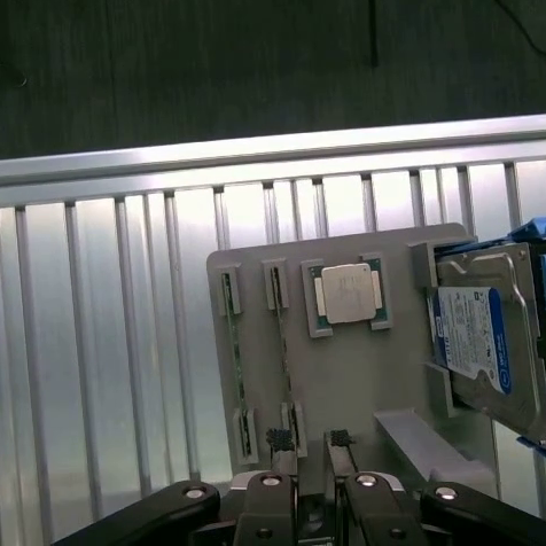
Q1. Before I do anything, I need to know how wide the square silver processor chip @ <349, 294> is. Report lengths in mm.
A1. 38 mm

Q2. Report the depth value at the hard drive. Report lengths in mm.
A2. 237 mm

